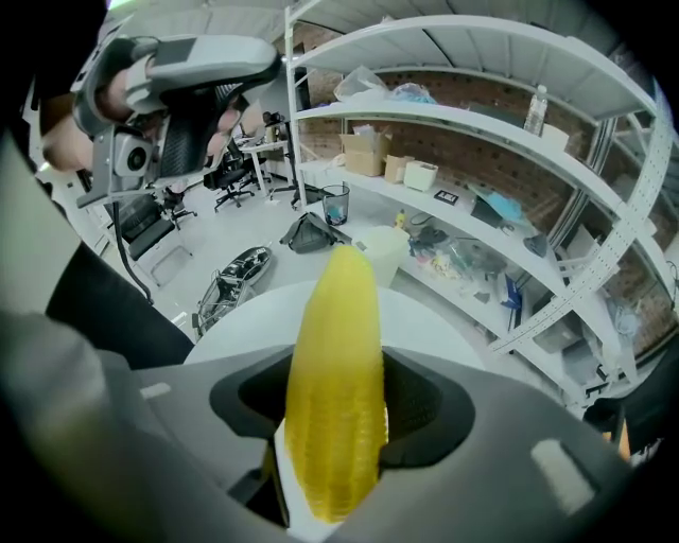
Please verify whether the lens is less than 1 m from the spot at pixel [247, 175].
No

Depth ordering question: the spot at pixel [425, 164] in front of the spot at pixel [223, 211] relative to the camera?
Yes

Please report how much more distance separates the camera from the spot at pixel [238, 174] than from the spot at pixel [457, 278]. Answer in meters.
1.02

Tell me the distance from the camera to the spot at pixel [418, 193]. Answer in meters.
0.74

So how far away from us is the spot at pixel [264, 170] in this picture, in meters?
2.86

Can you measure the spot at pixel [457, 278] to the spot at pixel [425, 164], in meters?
0.69

